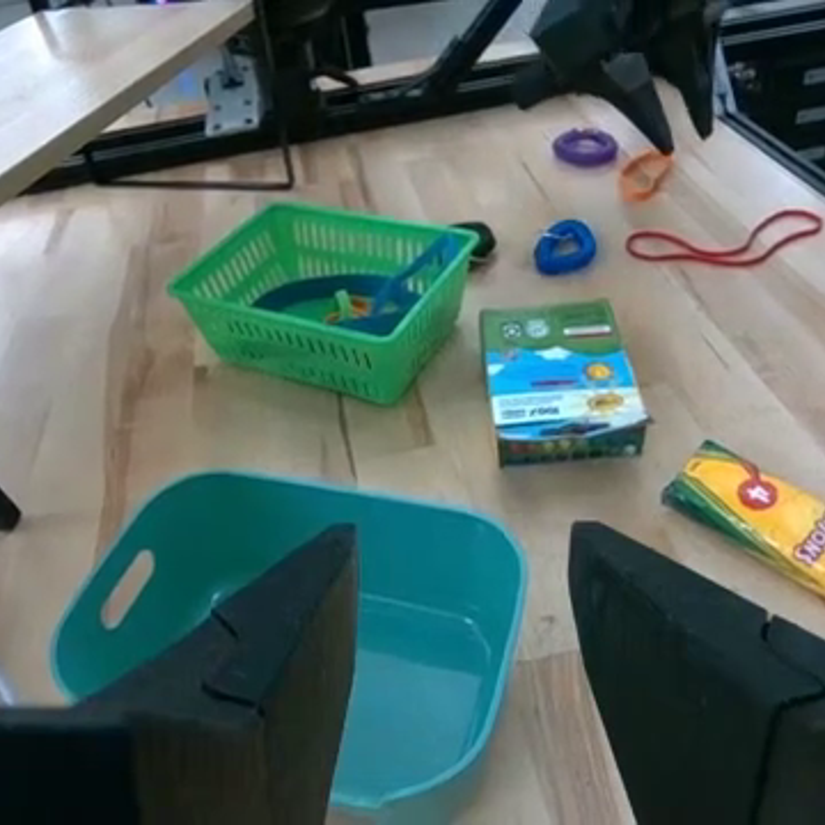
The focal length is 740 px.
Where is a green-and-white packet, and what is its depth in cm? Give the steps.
Location: (560, 388)
Opposite edges: (486, 389), (632, 375)
Span in the image = √((632 − 486)² + (389 − 375)²) = 147 px
Physical span ≈ 7.2 cm
Distance from the camera = focal length × physical span ÷ span in the image = 740 × 7.2 ÷ 147 = 36.2 cm
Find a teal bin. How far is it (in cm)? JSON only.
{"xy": [409, 642], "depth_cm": 29.9}
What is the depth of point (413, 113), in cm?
71.1
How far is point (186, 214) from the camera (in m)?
0.626
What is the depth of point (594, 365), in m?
0.373
